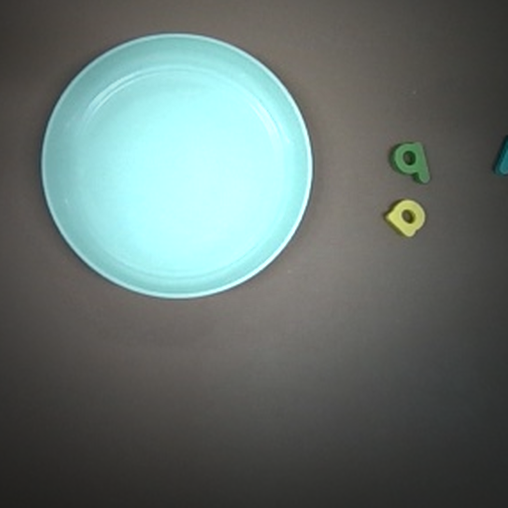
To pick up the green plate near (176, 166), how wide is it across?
7.9 inches

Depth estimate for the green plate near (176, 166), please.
20.7 inches

